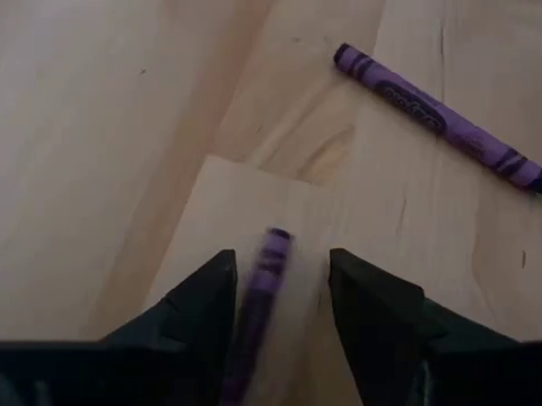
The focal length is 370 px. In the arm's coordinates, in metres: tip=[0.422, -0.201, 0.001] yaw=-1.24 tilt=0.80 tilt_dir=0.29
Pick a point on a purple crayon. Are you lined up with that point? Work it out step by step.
Purple crayon: at (262, 276)
Going straight down, the gripper lands at: (287, 271)
Error right in the image ~ -0.007 m
Error up in the image ~ -0.002 m
Image right, in the arm's axes = (cos(yaw), sin(yaw)) = (cos(-1.24), sin(-1.24)) = (0.325, -0.946)
Image up, in the arm's axes = (-sin(yaw), cos(yaw)) = (0.946, 0.325)
Move = error right * image right + error up * image up = -0.007 * (0.325, -0.946) + (-0.002) * (0.946, 0.325) = (-0.004, 0.006) m
New position = tip + move = (0.422, -0.201) + (-0.004, 0.006) = (0.418, -0.195) m
Distance to move = sqrt((-0.004)**2 + 0.006**2) = 0.007 m
Lined up (within 0.02 m)? 0.007 < 0.02, so yes
